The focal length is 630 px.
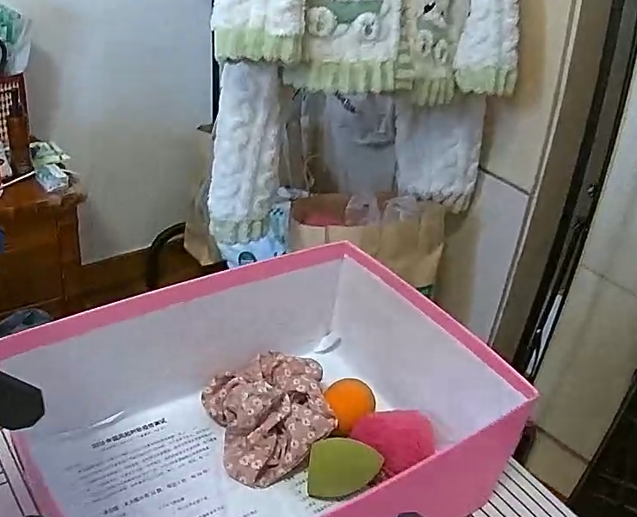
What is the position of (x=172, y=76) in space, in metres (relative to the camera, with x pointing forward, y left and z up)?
(1.536, 0.346, 0.464)

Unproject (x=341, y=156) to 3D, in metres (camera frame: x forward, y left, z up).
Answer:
(1.639, -0.062, 0.263)

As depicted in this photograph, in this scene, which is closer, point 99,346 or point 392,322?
point 99,346

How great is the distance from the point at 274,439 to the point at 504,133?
3.393 feet

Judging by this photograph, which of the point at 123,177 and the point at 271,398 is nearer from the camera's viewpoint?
the point at 271,398

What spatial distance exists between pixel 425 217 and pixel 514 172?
22.0 centimetres

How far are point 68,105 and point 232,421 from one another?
1.187 meters

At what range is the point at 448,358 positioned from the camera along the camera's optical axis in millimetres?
442

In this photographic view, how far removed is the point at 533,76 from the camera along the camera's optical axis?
3.930ft

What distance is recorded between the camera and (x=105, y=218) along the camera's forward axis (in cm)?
160.2

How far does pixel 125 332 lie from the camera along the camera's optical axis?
1.376 feet

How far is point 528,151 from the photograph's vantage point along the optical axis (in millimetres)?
1263

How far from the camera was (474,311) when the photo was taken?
1477 mm

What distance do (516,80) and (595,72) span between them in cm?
17.2

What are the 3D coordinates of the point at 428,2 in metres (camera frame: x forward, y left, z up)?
(1.039, -0.198, 0.445)

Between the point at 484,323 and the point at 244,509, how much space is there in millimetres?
1147

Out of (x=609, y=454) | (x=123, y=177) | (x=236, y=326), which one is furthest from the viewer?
(x=123, y=177)

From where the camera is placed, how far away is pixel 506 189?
1.329 meters

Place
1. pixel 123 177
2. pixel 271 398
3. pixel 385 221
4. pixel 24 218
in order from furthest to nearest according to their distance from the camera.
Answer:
1. pixel 123 177
2. pixel 385 221
3. pixel 24 218
4. pixel 271 398

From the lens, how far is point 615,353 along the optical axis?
111.2cm

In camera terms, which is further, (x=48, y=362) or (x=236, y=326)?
(x=236, y=326)

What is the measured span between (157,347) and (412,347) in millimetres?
187

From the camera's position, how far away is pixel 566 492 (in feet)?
4.115
